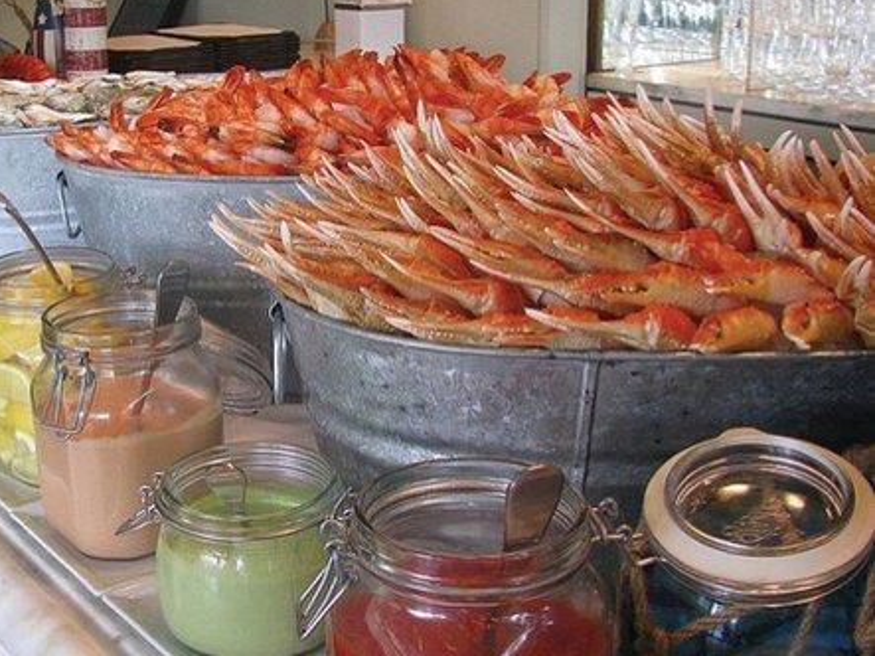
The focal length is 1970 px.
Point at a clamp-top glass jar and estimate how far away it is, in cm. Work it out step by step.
Pixel: (117, 413)
Endpoints: (89, 554), (143, 289)
Span in the image = sqrt((143 - 89)**2 + (554 - 289)**2) = 270 px
Real span ~ 16.5 cm
Distance = focal length * real span / span in the image = 1970 * 16.5 / 270 = 120.4 cm
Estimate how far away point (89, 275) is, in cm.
139.8
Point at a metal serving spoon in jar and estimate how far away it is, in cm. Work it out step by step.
Pixel: (162, 319)
Endpoints: (135, 415), (178, 261)
Span in the image = sqrt((178 - 135)**2 + (415 - 261)**2) = 160 px
Real span ~ 10.0 cm
Distance = focal length * real span / span in the image = 1970 * 10.0 / 160 = 123.1 cm
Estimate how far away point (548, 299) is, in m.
1.11
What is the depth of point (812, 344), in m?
1.05
